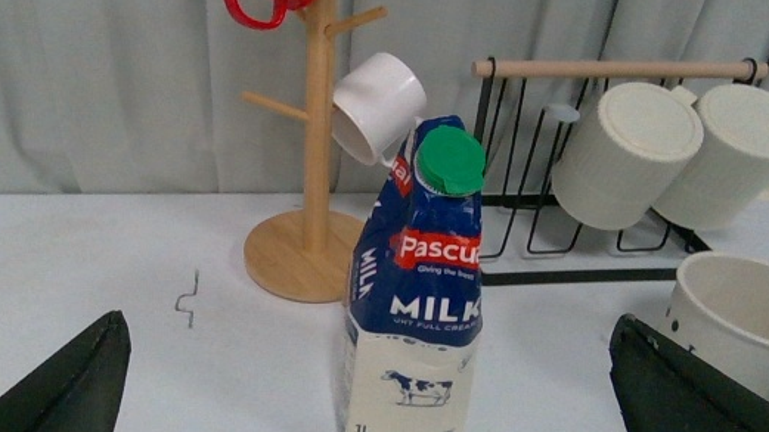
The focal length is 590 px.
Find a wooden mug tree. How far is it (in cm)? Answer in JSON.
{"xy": [297, 252], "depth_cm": 52.2}
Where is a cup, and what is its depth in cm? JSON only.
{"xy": [380, 100], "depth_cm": 45.9}
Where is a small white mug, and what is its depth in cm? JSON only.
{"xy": [734, 297], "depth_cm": 41.2}
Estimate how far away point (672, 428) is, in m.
0.085
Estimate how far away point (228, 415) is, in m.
0.390
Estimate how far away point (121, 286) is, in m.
0.503
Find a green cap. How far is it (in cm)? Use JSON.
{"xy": [450, 157], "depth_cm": 26.3}
